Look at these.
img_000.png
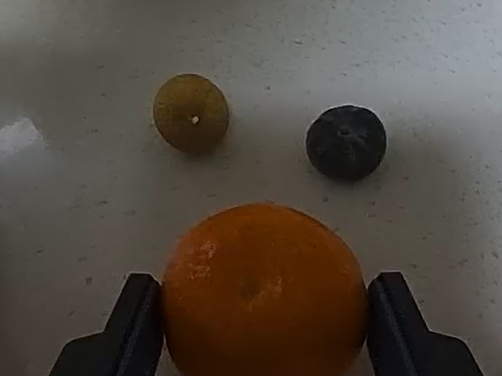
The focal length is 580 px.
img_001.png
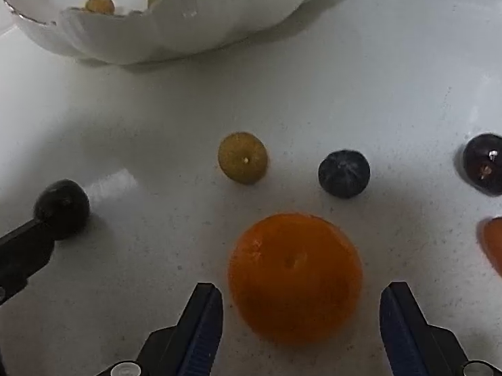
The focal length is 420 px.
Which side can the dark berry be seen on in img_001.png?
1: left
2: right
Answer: 2
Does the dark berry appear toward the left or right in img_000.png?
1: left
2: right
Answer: 2
